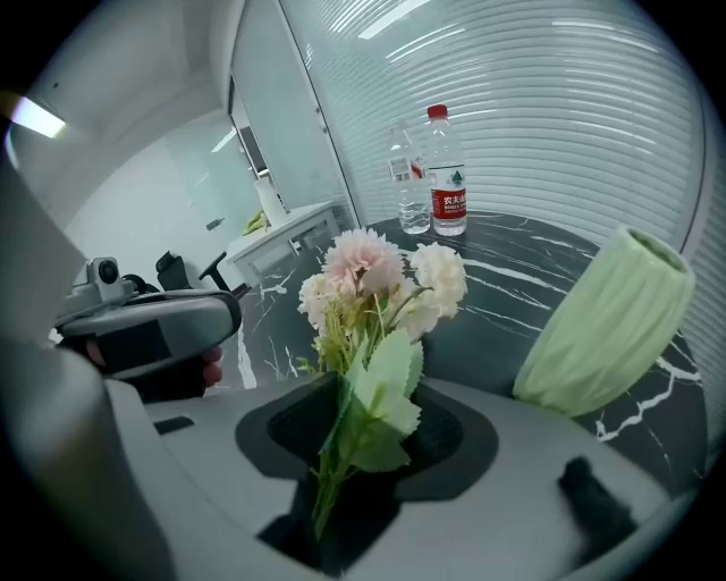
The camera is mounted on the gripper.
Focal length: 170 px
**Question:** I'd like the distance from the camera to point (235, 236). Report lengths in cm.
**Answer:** 190.4 centimetres

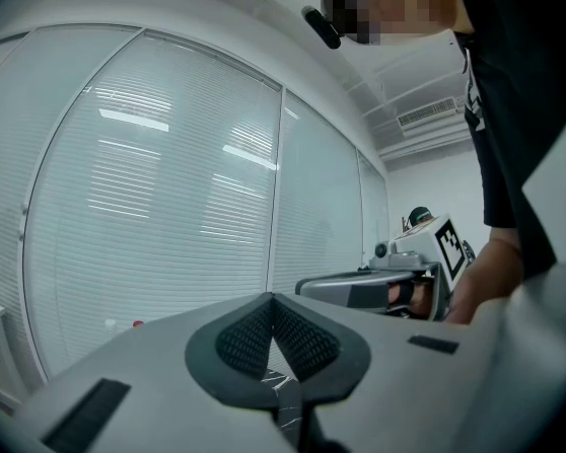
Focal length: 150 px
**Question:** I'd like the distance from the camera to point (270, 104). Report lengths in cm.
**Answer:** 86.3 centimetres

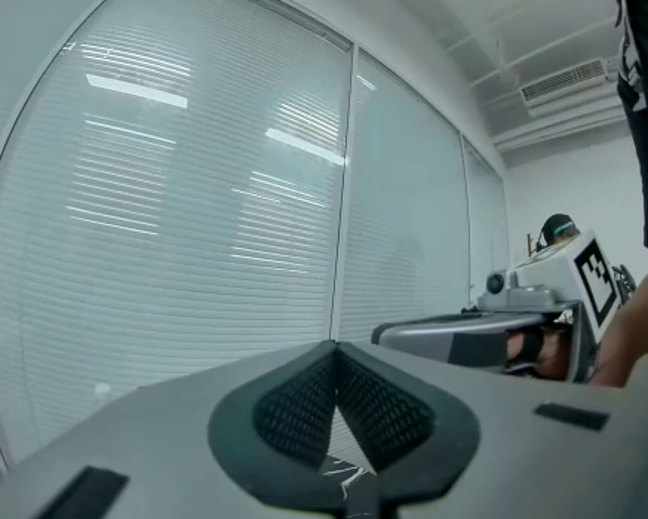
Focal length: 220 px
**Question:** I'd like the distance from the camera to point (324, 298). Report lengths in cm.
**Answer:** 77.8 centimetres

